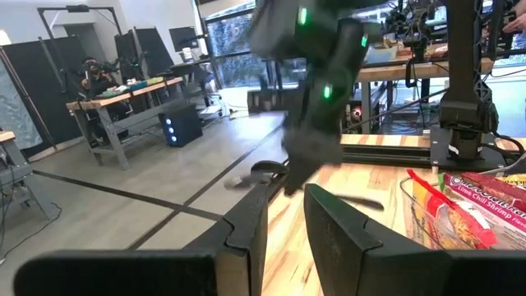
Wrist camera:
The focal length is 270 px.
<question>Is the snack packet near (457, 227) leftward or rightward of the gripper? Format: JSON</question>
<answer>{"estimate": "right"}</answer>
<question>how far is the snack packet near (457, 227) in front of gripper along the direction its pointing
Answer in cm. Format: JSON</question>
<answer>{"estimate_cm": 14.0}</answer>
